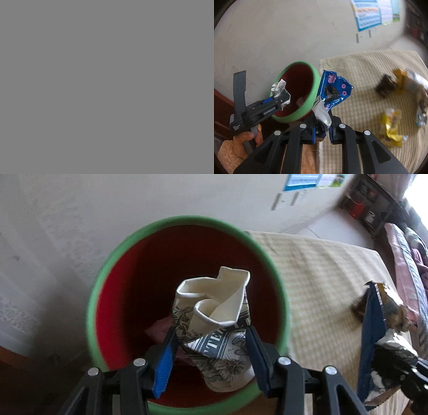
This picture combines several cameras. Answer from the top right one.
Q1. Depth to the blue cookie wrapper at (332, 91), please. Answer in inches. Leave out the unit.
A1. 4.9

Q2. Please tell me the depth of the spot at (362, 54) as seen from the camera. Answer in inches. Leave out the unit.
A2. 10.2

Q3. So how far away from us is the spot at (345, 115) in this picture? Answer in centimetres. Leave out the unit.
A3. 18.9

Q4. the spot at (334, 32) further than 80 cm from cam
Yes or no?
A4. No.

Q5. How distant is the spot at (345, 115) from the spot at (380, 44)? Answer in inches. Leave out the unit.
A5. 37.3

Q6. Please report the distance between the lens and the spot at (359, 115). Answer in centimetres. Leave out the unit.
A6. 17.7

